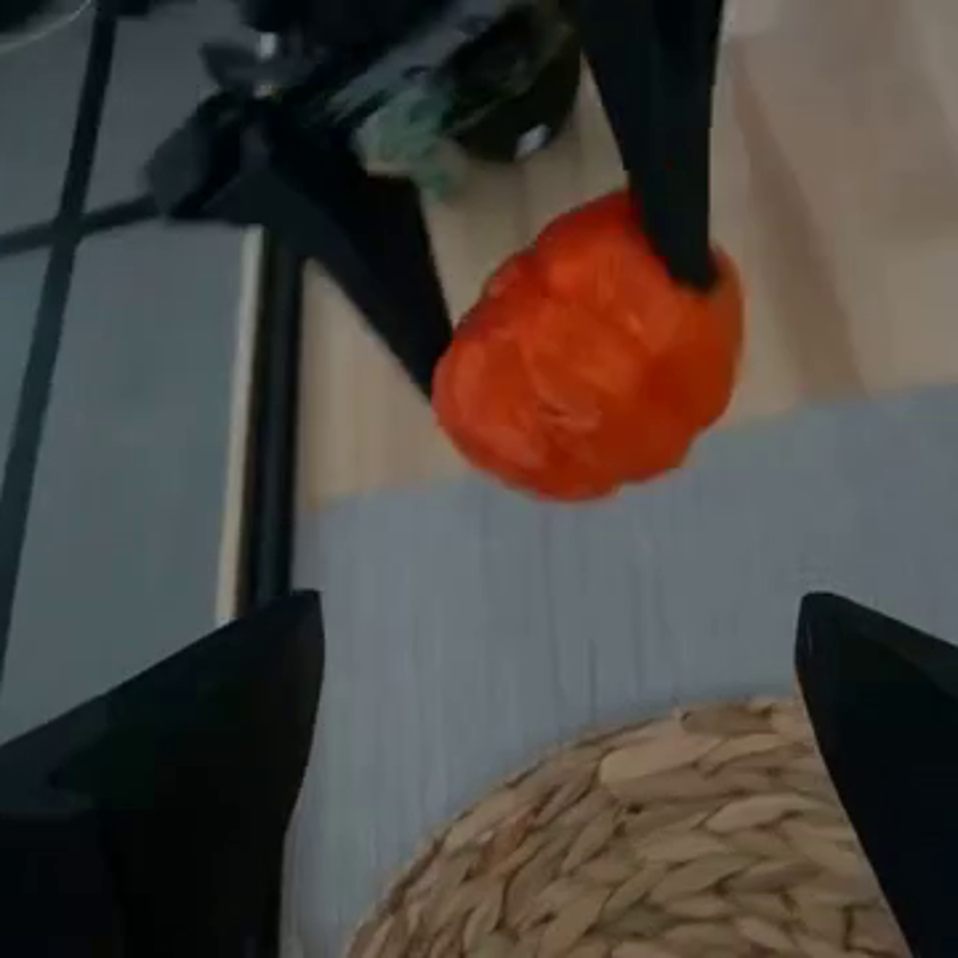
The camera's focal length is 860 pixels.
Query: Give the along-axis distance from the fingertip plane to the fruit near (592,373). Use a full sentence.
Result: Moving straight along its axis, the tool tip reaches the level of the fruit near (592,373) after 8.0 centimeters.
